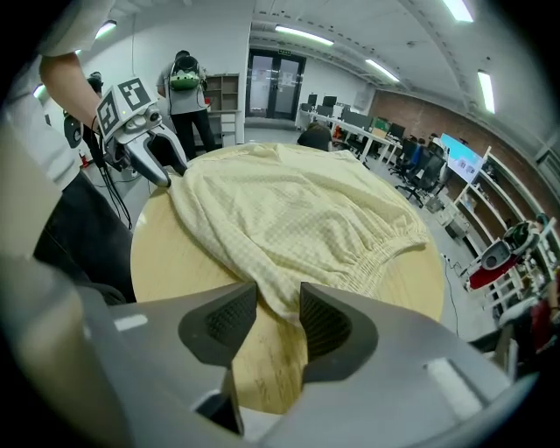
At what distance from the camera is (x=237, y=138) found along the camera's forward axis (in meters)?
2.045

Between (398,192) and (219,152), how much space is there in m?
0.515

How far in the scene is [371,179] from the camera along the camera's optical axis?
306 mm

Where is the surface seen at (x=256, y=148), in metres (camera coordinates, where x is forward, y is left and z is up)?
(0.312, 0.058, 0.178)

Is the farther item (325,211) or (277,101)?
(277,101)

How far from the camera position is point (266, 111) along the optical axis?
12.912 ft

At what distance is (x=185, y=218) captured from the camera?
15.8cm

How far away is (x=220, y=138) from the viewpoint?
75.97 inches

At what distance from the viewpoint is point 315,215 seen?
0.180 m

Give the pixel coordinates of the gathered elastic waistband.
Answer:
(394,241)

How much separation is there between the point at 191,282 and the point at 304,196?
19.1cm

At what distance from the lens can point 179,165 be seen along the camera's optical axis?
0.681ft

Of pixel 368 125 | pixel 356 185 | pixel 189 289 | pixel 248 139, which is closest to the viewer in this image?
pixel 189 289

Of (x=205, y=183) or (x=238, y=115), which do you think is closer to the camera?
(x=205, y=183)

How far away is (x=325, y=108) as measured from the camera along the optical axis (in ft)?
8.787

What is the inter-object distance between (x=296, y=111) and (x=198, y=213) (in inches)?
220.82

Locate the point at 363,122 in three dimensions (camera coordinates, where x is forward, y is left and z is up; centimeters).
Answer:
(176.0, -144.4, 165.9)

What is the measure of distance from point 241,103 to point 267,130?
6.554 feet
